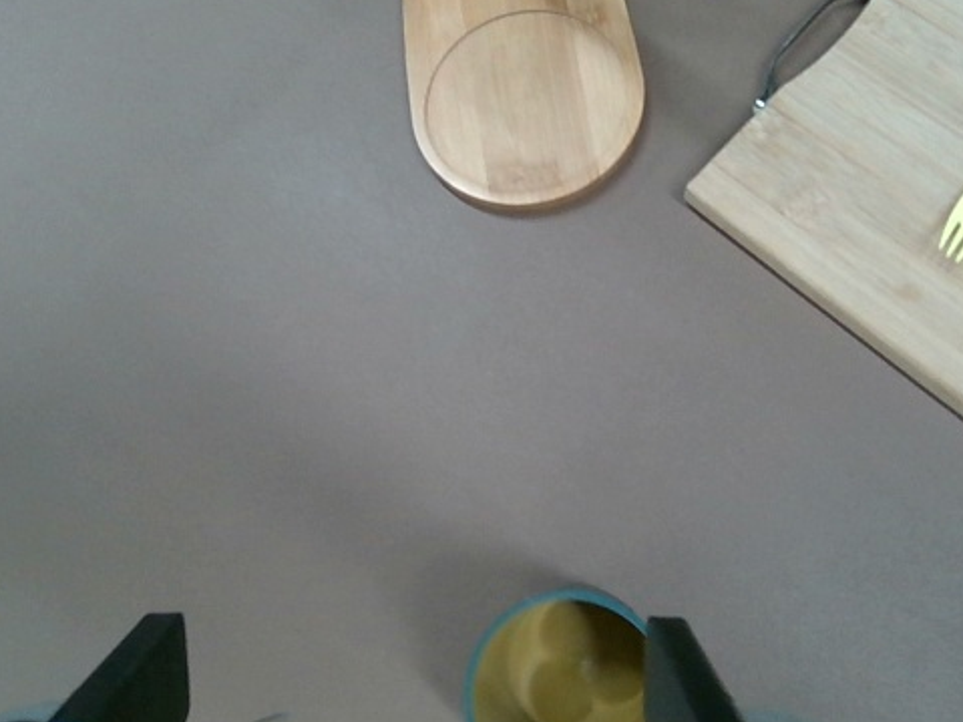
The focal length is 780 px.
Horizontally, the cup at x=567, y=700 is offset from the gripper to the right.
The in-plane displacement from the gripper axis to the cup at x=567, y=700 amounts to 6.1 centimeters right and 12.1 centimeters down.
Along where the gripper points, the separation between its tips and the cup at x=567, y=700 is 20.9 centimeters.
